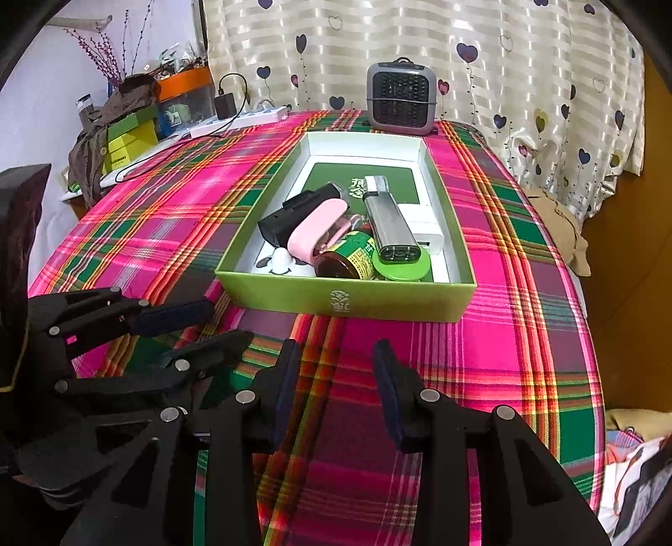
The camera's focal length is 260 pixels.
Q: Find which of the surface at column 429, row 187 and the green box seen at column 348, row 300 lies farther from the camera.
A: The surface at column 429, row 187
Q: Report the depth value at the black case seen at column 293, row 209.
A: 6.6 inches
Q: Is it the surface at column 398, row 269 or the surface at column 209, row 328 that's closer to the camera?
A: The surface at column 398, row 269
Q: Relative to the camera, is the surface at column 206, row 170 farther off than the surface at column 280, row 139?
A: No
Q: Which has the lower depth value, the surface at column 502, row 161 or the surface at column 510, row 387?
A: The surface at column 510, row 387
